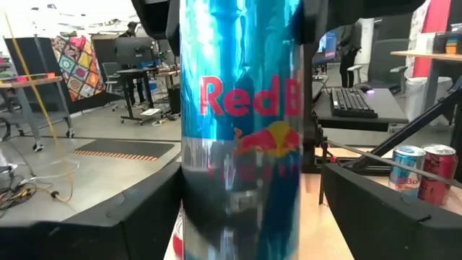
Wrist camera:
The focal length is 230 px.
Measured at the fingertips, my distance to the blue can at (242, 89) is 4.4 centimeters.
